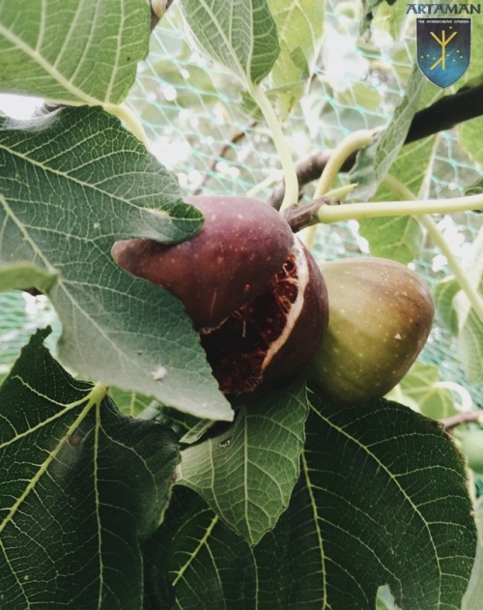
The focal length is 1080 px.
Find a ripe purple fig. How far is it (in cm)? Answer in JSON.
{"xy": [240, 290], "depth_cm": 28.2}
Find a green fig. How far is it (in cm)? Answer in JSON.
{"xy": [370, 329], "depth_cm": 31.7}
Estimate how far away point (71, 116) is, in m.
0.30
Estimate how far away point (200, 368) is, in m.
0.27
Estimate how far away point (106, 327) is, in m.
0.27
